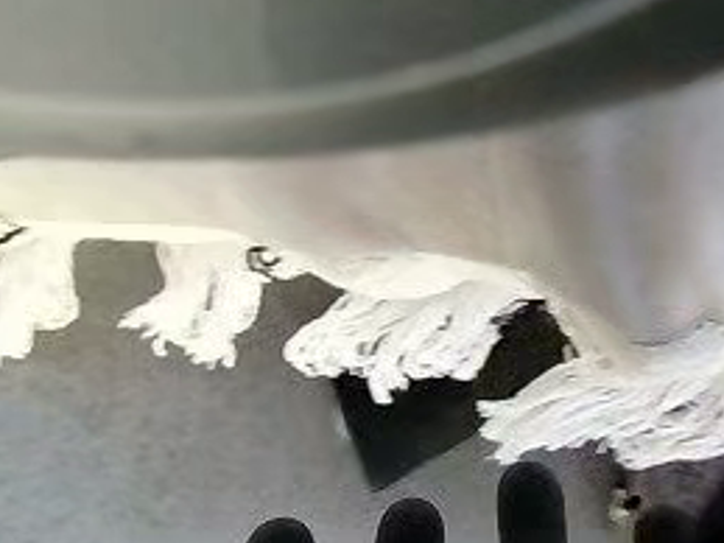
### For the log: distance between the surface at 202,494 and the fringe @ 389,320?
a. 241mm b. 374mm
a. 241mm

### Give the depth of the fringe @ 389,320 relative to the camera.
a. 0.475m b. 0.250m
b. 0.250m

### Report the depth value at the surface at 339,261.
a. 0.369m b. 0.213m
b. 0.213m

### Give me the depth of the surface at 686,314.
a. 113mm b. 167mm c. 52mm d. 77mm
b. 167mm

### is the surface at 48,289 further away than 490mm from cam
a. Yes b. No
b. No

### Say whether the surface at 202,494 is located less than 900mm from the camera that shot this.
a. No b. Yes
b. Yes

